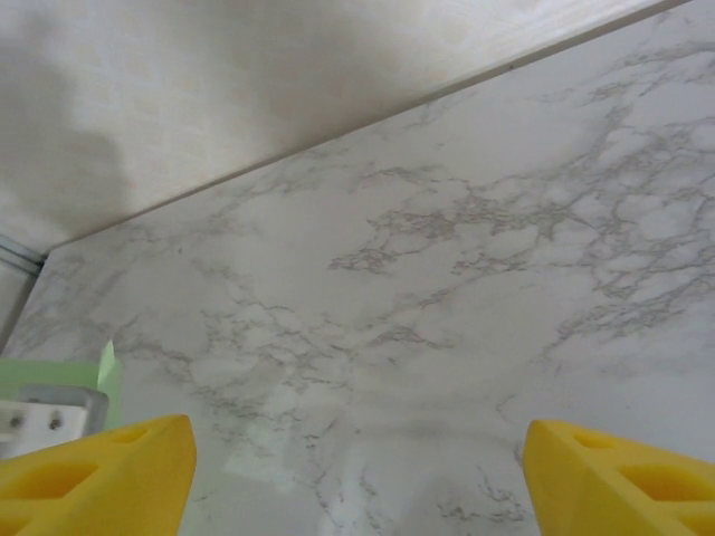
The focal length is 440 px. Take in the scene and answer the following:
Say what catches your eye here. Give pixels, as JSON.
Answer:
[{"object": "paper", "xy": [56, 374]}]

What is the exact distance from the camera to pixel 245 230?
0.48 meters

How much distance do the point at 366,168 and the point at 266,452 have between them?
0.27 meters

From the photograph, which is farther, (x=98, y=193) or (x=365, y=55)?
(x=98, y=193)

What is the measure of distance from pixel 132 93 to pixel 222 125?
0.309 ft

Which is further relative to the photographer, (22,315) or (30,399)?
(22,315)

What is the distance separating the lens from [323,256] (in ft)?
1.34

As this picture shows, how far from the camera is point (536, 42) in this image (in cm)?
39.7

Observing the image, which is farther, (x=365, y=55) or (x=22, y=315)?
(x=22, y=315)

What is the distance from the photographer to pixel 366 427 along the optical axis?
1.008ft

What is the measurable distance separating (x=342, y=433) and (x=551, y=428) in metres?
0.25

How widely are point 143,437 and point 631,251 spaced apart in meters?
0.29

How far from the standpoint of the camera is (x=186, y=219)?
1.828ft

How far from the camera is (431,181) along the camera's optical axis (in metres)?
0.39

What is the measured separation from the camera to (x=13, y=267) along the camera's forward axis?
2.390ft

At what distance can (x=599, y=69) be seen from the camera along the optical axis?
359 millimetres

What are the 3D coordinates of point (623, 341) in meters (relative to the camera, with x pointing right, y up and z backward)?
(0.157, -0.041, -0.256)

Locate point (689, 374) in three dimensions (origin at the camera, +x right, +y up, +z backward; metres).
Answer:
(0.178, -0.055, -0.234)
